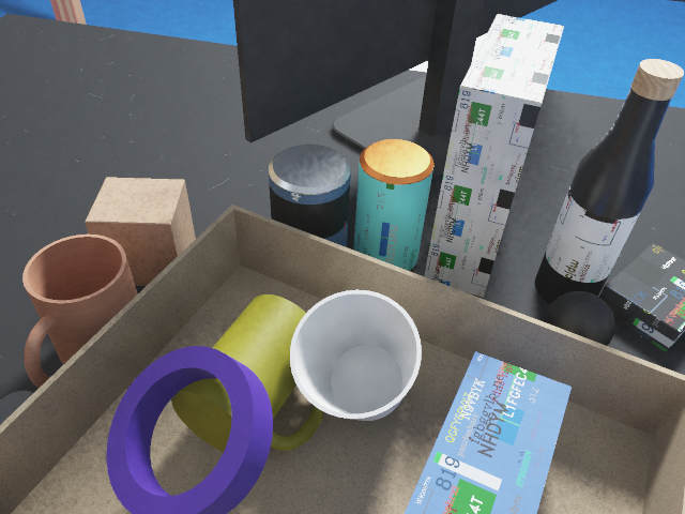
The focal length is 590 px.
<question>I'd like the distance from the camera to the box at [143, 222]. (Unit: centimetres) Return JSON.</question>
<answer>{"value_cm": 51.2}</answer>
<question>Camera-to-point at [496, 499] range? (Unit: centimetres) Return JSON.</question>
<answer>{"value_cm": 35.4}</answer>
<question>Need depth of the point at [60, 65] from the camera. (Unit: centimetres) Return JSON.</question>
<answer>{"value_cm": 87.5}</answer>
<question>So how far away from us is the cup at [355, 354] in this picture? (Unit: centimetres) Return JSON.</question>
<answer>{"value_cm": 48.8}</answer>
